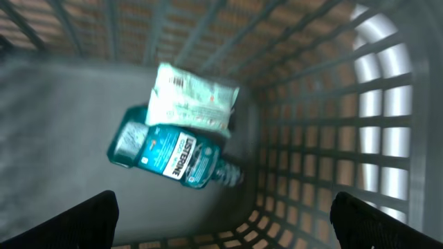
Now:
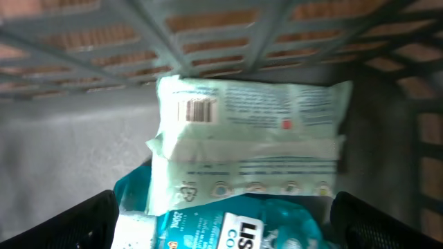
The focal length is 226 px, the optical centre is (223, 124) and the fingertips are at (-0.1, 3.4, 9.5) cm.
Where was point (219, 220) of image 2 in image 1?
[177, 134]
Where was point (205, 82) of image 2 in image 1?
[182, 70]
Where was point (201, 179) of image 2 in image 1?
[175, 110]
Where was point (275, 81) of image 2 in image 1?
[210, 79]
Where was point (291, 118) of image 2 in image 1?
[214, 96]
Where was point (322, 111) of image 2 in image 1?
[226, 97]
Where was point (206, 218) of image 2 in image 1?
[171, 133]
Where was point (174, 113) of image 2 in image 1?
[167, 79]
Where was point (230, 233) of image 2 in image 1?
[182, 141]
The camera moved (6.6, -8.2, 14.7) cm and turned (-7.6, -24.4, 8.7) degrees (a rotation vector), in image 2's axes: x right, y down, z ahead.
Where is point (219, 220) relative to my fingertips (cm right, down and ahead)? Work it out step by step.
Same point in image 1: (177, 134)
Lens distortion: small
With the camera's turn undone = (177, 134) rotated by (7.6, 24.4, -8.7) degrees = (274, 103)
Shift in y = 103 − 220 = -117 px
Pixels from centre = 103 − 124 = -21 px
Depth = (focal length × move down − pixels from centre × move ahead) ÷ shift = (226 × (-8.2) − (-21) × 14.7) ÷ (-117) = (-1853.2 − (-308.7)) ÷ (-117) = -1544.5 ÷ (-117) = 13.2 cm
Right of the camera = (x − centre x) × depth ÷ focal length = (219 − 223) × 13.2 ÷ 226 = -0.2 cm
Down from the camera = (y − centre y) × depth ÷ focal length = (220 − 124) × 13.2 ÷ 226 = 5.6 cm
Offset = (right, down, depth) − fingertips = (-0.2, 5.6, 13.2) − (-0.1, 3.4, 9.5) = (-0.1, 2.2, 3.7) cm
Would closing now pinch that exact spot? no
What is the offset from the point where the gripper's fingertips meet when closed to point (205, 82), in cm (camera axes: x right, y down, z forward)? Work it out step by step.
Same point in image 1: (182, 70)
Lens distortion: small
With the camera's turn undone = (182, 70) rotated by (7.6, 24.4, -8.7) degrees = (269, 36)
Shift in x = 269 − 205 = 64 px
Pixels from centre = 269 − 223 = 46 px
Depth = (focal length × move right − pixels from centre × move ahead) ÷ shift = (226 × 6.6 − 46 × 14.7) ÷ 64 = (1491.6 − 676.2) ÷ 64 = 815.4 ÷ 64 = 12.7 cm
Right of the camera = (x − centre x) × depth ÷ focal length = (205 − 223) × 12.7 ÷ 226 = -1.0 cm
Down from the camera = (y − centre y) × depth ÷ focal length = (82 − 124) × 12.7 ÷ 226 = -2.4 cm
Offset = (right, down, depth) − fingertips = (-1.0, -2.4, 12.7) − (-0.1, 3.4, 9.5) = (-0.9, -5.8, 3.2) cm
Would closing now pinch that exact spot? no
